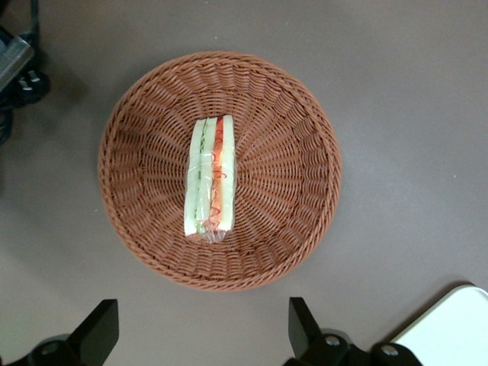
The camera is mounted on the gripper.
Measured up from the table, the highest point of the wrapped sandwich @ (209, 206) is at 131 mm.
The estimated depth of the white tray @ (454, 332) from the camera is 444 mm.
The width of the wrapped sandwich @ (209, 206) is 51 mm.
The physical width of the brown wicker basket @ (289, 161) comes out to 289 mm.
